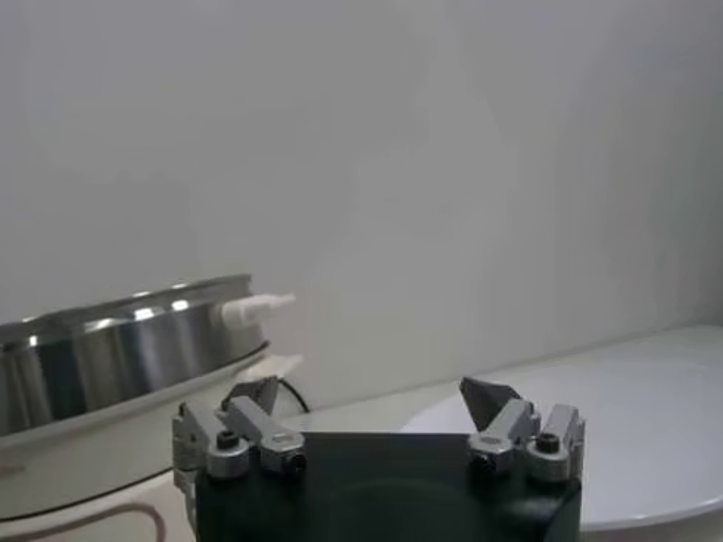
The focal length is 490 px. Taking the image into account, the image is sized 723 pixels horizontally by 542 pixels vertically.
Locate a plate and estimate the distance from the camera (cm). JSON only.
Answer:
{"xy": [682, 429], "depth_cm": 39.8}

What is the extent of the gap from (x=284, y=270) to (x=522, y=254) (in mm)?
360

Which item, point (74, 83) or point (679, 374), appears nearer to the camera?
point (679, 374)

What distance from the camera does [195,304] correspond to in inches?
15.09

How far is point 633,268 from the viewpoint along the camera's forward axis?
2.377 feet

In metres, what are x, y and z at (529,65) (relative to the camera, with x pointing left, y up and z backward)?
(-0.244, 0.298, -0.717)

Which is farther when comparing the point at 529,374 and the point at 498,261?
the point at 498,261

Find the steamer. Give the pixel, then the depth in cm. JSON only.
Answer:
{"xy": [94, 361], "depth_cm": 33.3}

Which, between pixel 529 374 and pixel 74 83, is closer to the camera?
pixel 529 374

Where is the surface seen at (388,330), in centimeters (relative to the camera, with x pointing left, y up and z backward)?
(-4.0, -9.2, -75.4)

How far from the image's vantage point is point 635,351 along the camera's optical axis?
674mm

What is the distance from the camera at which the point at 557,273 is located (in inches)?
28.81

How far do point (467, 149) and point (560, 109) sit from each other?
0.143 meters

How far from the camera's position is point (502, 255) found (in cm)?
73.6

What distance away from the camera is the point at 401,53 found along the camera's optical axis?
730mm

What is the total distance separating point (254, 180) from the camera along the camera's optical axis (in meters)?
0.757

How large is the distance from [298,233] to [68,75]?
45.3 centimetres

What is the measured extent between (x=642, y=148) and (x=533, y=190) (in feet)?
0.539

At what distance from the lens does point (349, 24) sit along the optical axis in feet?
2.406
